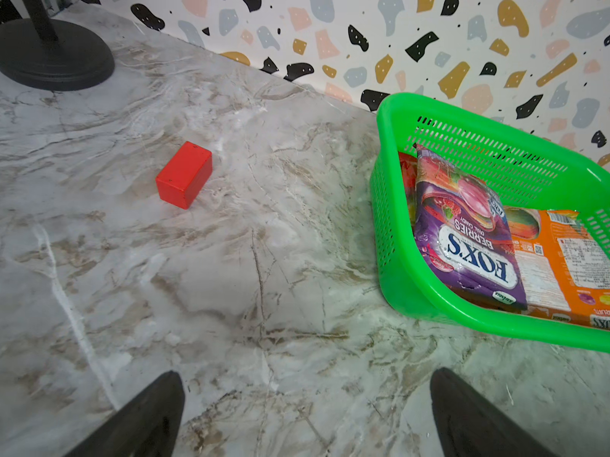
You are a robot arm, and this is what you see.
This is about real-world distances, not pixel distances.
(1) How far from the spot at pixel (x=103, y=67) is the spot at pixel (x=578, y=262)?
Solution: ~59 cm
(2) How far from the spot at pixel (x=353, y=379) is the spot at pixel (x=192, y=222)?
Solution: ~20 cm
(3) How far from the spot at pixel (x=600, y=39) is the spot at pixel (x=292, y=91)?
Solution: ~44 cm
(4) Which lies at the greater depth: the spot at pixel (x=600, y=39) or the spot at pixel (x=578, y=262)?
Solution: The spot at pixel (x=600, y=39)
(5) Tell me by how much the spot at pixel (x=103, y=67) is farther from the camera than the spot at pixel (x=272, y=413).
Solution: ~12 cm
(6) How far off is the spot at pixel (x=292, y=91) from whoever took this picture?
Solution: ~42 cm
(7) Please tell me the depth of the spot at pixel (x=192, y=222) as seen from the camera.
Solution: ~25 cm
